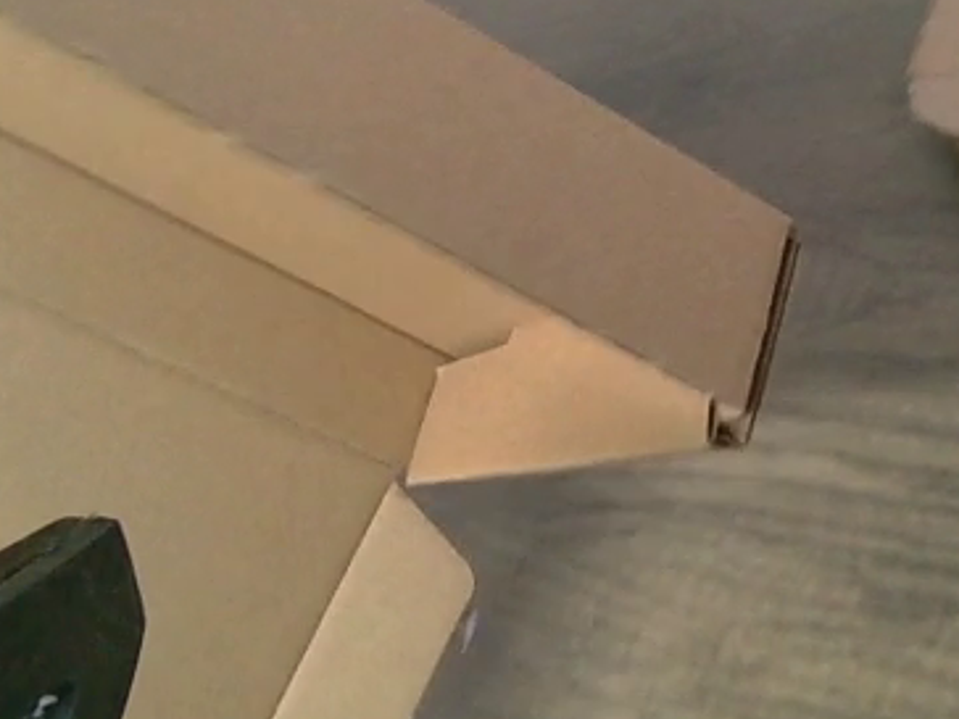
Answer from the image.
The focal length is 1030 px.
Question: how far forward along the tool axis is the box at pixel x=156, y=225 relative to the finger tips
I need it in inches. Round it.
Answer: Approx. 5 inches.

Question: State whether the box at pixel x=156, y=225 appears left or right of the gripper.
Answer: Pretty sure it's left.

